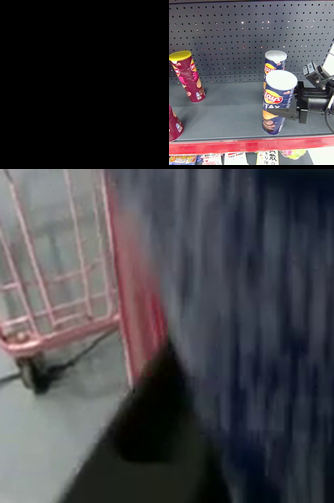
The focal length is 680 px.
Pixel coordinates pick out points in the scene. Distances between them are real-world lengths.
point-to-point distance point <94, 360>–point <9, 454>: 0.7 ft.
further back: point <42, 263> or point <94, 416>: Point <42, 263>.
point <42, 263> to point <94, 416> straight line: 1.2 ft.
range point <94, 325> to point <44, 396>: 0.5 ft.
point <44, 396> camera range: 4.2 ft.
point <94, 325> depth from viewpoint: 4.2 ft.
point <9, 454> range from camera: 4.0 ft.
